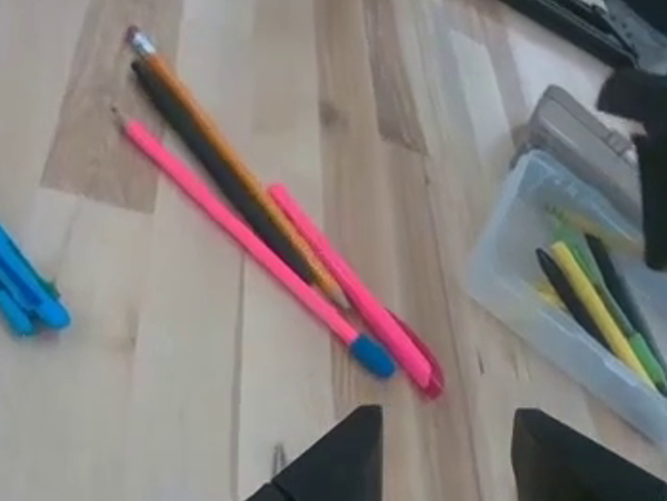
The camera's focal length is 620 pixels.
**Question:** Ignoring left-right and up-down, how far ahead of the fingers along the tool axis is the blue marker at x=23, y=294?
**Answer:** 11.5 centimetres.

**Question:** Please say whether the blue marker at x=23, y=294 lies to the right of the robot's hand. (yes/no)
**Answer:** No.

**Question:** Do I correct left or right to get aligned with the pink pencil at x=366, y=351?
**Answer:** Left.

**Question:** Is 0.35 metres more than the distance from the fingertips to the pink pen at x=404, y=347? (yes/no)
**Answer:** Yes.

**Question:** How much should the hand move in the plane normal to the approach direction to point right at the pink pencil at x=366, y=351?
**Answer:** 2.4 centimetres left and 6.0 centimetres down.

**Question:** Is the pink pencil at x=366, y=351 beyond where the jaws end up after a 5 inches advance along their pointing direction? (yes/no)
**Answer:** Yes.

